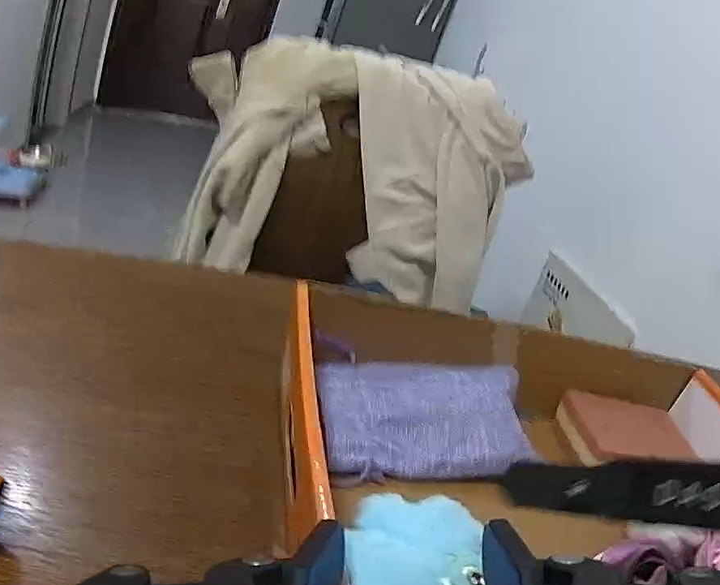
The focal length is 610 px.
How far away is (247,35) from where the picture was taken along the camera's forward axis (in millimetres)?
4114

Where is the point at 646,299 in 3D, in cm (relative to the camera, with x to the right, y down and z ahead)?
(58.0, 0.2, 114.1)

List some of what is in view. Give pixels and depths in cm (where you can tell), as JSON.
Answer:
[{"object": "orange-rimmed cardboard box", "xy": [300, 412], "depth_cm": 25.5}, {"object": "beige coat", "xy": [371, 169], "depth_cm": 99.8}, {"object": "light blue plush toy", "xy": [412, 546]}]

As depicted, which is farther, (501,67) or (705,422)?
(501,67)

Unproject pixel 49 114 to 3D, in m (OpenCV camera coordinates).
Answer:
(-1.935, -1.160, 3.321)

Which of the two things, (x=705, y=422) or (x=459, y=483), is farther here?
(x=705, y=422)

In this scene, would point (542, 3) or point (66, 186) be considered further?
point (66, 186)

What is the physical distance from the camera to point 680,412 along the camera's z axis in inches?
16.97

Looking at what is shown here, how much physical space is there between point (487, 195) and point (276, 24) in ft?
11.984

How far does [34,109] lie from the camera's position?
3.024 metres

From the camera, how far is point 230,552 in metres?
0.252

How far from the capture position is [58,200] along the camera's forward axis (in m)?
2.445

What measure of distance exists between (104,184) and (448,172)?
7.386 ft

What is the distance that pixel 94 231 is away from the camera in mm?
2244

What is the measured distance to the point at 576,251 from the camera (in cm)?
141.1

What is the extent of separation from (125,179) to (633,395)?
2893mm

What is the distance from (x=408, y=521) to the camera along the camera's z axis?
0.238m

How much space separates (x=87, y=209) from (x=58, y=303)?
7.474 ft
